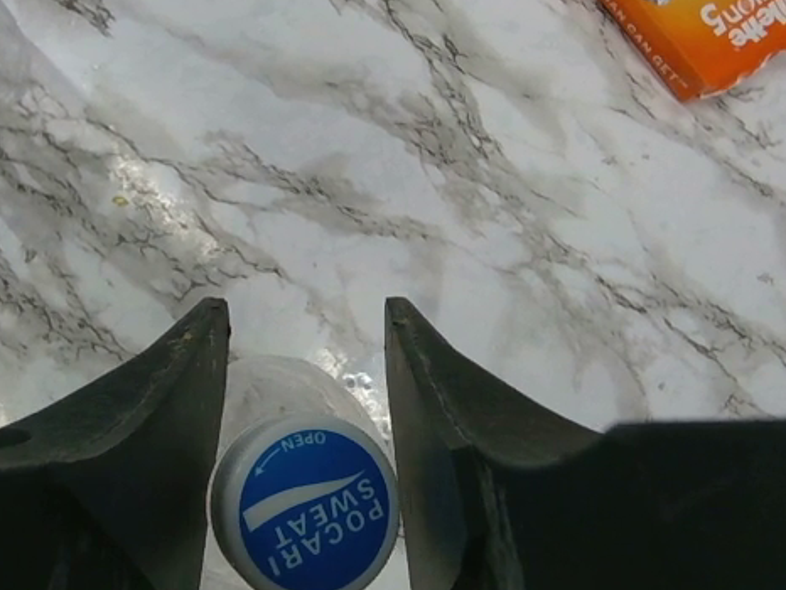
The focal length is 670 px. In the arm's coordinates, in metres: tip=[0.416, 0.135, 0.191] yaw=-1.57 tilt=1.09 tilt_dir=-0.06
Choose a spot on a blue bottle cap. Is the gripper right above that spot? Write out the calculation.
Blue bottle cap: at (302, 489)
Spot straight below the gripper: (278, 347)
Gap right in the picture ≈ -0.002 m
Gap up in the picture ≈ -0.033 m
Picture right, in the arm's axes = (cos(yaw), sin(yaw)) = (cos(-1.57), sin(-1.57)) = (0.001, -1.000)
Picture up, in the arm's axes = (-sin(yaw), cos(yaw)) = (1.000, 0.001)
Move = gap right × picture right + gap up × picture up = -0.002 × (0.001, -1.000) + (-0.033) × (1.000, 0.001) = (-0.033, 0.002) m
Goal = tip + move = (0.416, 0.135) + (-0.033, 0.002) = (0.383, 0.137) m
Distance to move = √((-0.033)² + 0.002²) = 0.033 m
Lined up (within 0.02 m)? 0.033 ≥ 0.02, so no
